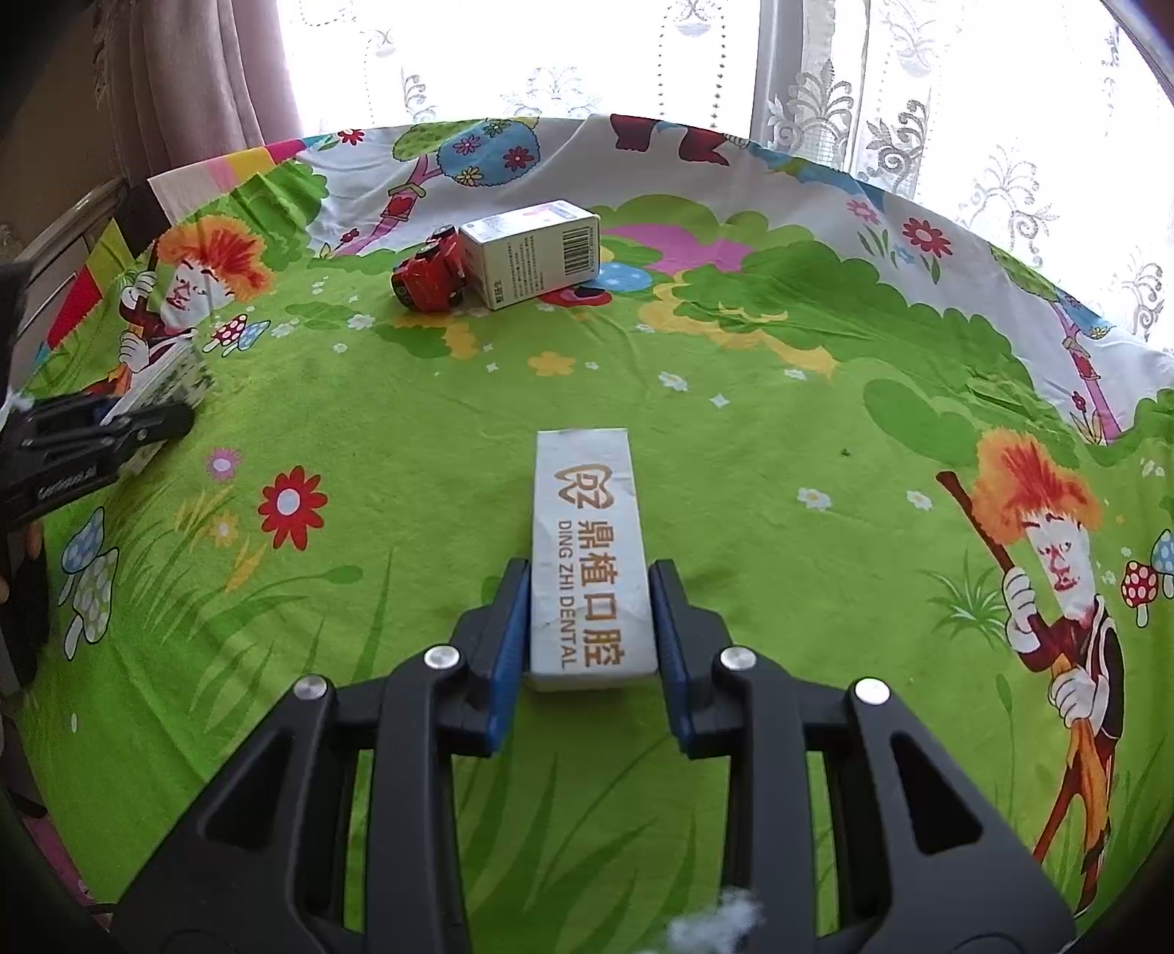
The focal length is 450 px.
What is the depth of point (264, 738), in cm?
4.7
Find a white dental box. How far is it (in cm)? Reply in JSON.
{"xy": [593, 551], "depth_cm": 11.2}
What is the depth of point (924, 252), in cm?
24.9
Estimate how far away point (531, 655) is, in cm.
9.4
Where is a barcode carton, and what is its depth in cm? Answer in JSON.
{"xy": [535, 254], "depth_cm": 21.5}
